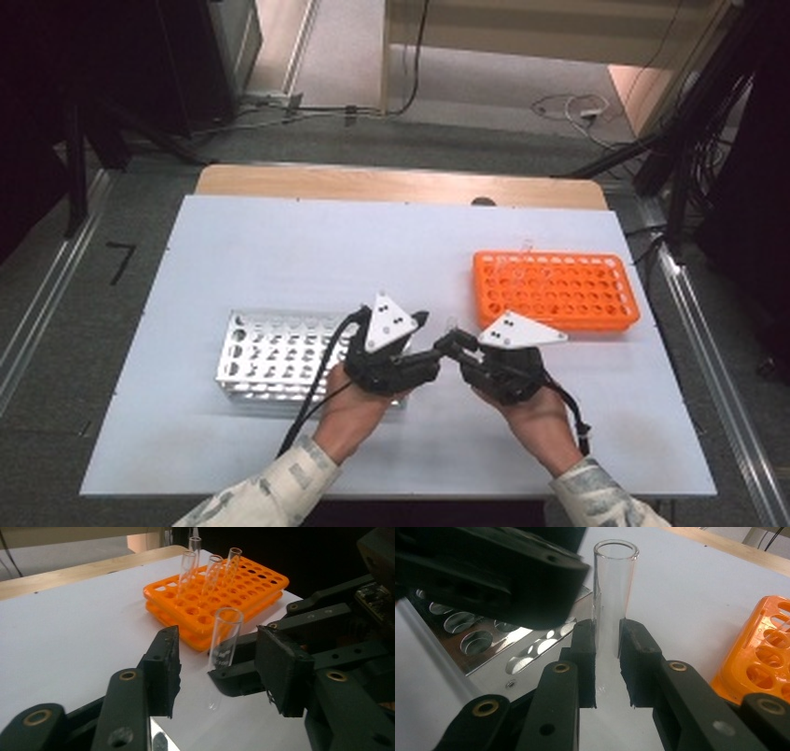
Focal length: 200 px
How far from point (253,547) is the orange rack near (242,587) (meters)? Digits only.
0.918
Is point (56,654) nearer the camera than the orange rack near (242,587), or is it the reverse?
point (56,654)
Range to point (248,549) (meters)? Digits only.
1.139
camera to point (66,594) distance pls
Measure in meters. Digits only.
0.325
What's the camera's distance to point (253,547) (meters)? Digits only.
1.110
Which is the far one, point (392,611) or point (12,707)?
point (12,707)
